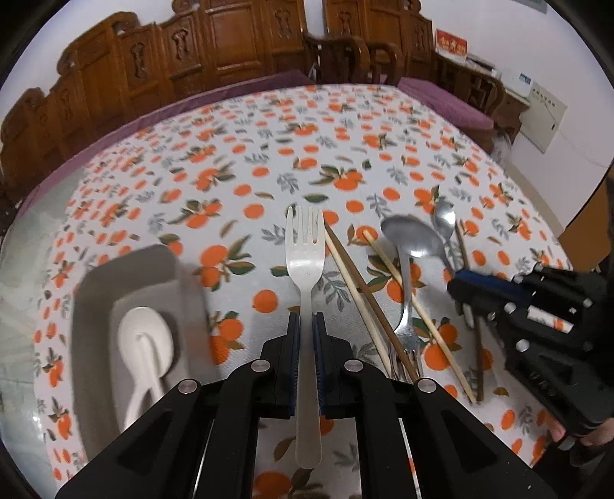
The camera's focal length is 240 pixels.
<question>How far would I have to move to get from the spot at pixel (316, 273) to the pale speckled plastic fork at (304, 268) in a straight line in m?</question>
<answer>0.008 metres</answer>
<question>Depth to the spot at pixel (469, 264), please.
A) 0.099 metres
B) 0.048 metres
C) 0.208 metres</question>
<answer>C</answer>
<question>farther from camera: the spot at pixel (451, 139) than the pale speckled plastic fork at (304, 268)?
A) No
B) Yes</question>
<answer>B</answer>
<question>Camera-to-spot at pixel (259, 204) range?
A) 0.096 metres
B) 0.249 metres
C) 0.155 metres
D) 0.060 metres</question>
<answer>B</answer>
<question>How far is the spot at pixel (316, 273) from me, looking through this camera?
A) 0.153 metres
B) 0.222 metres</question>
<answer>A</answer>
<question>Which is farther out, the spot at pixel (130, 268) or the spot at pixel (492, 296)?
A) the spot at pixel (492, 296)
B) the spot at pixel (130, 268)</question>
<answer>B</answer>
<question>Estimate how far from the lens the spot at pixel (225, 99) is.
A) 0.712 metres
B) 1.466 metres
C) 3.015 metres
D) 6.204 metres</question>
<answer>A</answer>
